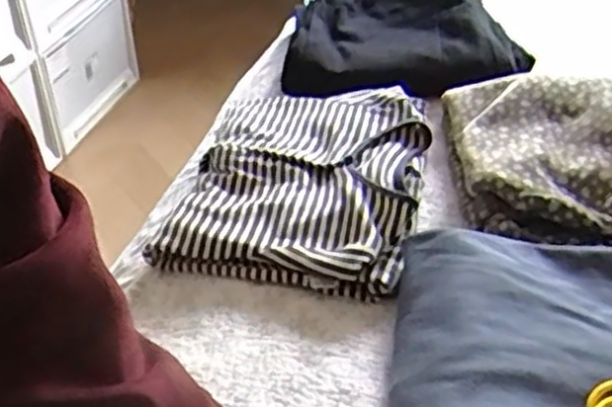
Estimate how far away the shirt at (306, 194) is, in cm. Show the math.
Edges: (157, 225), (416, 225)
Real size ≈ 24.8 cm
Size in the image = 416 - 157 = 259 px
Focal length ≈ 740 px
Distance = focal length · real size / size in the image = 740 · 24.8 / 259 = 70.9 cm
